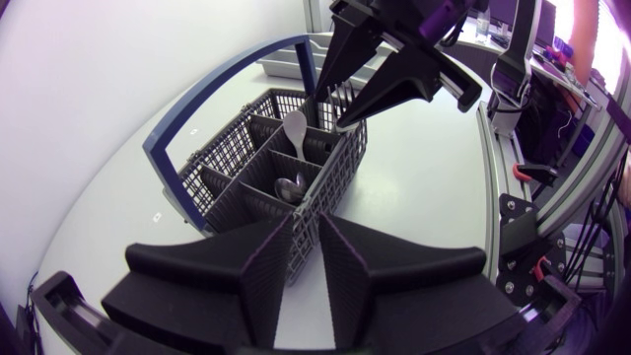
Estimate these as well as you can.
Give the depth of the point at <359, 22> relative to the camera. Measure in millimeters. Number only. 156
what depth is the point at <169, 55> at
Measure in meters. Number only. 0.591
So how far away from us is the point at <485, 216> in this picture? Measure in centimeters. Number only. 25.4
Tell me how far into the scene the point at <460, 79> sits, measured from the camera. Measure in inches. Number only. 4.7
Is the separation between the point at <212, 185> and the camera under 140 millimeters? nope
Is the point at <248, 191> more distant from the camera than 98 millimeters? yep
